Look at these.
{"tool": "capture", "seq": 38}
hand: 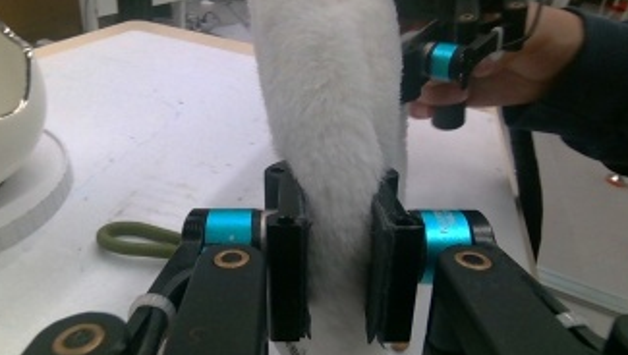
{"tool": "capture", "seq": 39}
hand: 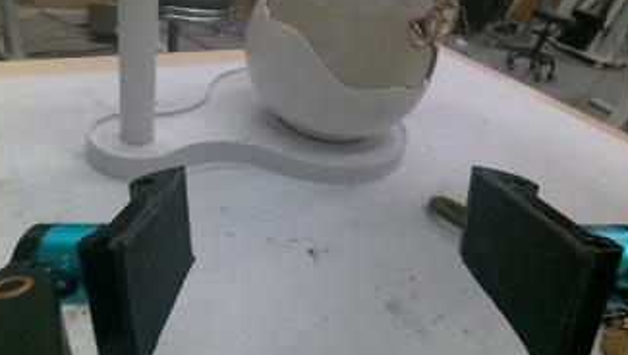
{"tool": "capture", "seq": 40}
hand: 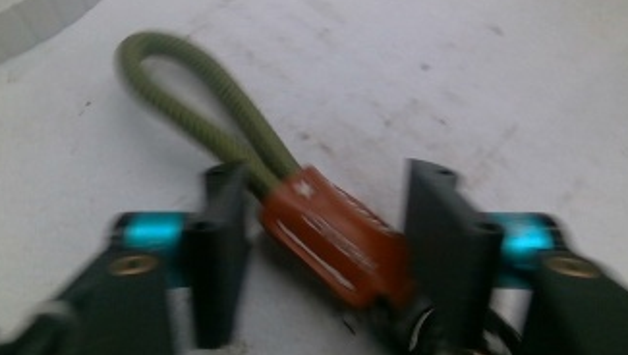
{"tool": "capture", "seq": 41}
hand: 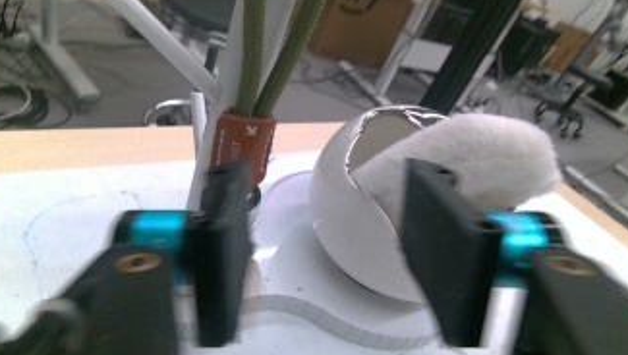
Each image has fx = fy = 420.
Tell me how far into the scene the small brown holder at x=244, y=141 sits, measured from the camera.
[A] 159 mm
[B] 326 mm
[A] 159 mm
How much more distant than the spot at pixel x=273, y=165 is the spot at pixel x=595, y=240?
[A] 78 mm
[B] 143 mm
[B] 143 mm
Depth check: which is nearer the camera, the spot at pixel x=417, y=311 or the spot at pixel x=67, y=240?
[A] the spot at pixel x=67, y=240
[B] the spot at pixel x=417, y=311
[A] the spot at pixel x=67, y=240
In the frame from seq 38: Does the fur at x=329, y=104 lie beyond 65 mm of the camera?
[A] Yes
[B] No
[A] Yes
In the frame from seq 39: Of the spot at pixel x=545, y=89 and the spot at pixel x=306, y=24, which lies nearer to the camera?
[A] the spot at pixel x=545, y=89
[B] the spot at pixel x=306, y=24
[B] the spot at pixel x=306, y=24
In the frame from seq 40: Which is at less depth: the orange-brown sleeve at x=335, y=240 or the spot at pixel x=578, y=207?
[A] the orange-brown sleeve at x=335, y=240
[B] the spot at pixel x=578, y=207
[A] the orange-brown sleeve at x=335, y=240
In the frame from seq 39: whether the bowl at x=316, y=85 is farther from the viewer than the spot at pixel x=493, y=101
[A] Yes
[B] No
[B] No
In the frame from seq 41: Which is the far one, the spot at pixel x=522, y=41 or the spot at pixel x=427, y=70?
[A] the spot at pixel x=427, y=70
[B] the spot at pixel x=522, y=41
[B] the spot at pixel x=522, y=41
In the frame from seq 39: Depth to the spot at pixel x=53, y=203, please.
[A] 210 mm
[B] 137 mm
[A] 210 mm
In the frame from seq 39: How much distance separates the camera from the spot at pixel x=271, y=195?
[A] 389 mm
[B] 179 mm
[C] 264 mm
[C] 264 mm
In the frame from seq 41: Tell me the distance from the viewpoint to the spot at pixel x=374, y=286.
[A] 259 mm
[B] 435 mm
[A] 259 mm
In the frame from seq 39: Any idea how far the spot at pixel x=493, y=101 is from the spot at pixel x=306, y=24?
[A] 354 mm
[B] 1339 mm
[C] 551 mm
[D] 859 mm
[A] 354 mm
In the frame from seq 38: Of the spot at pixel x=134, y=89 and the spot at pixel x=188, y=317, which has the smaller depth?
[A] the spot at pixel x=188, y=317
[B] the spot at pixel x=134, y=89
[A] the spot at pixel x=188, y=317
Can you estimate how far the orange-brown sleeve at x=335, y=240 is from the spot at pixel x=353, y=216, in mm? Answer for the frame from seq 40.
7 mm
